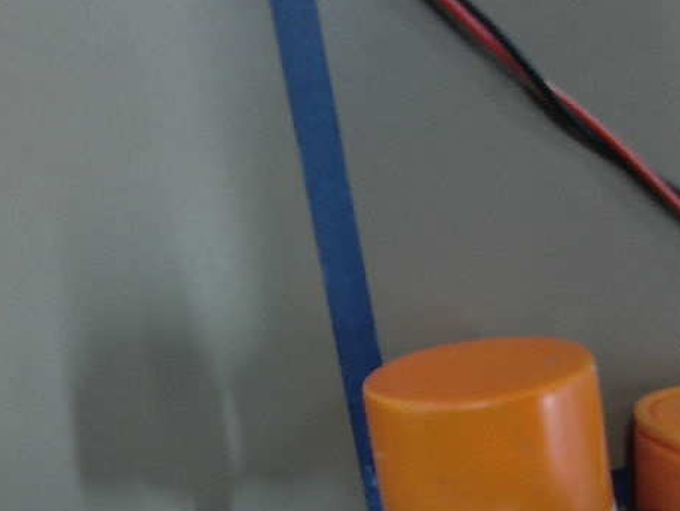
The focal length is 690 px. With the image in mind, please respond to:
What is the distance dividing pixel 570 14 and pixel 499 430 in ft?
0.321

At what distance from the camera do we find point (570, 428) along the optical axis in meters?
0.121

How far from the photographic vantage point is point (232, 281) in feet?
0.517

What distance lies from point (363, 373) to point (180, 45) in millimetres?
84

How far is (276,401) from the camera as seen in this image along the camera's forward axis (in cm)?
16.0

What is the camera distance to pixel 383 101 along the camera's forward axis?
15.7 centimetres

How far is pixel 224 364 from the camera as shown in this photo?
15.9cm

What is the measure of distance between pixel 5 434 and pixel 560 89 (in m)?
0.149

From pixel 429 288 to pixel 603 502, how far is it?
59mm

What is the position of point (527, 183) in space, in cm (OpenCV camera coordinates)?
(4.4, -1.7, 16.0)

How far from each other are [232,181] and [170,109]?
0.021 meters

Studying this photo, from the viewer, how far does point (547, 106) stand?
0.159 metres

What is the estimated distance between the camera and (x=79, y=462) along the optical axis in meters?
0.158

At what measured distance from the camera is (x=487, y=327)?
162 millimetres

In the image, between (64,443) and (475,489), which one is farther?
(64,443)

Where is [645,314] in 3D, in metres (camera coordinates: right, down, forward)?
(0.073, 0.014, 0.164)

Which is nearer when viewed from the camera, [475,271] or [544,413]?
[544,413]

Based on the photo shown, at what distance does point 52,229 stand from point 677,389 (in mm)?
149

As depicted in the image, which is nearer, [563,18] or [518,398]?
[518,398]

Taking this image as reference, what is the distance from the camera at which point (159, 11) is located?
15.3cm

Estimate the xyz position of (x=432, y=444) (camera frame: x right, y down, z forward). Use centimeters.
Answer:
(1.6, 3.3, 11.9)
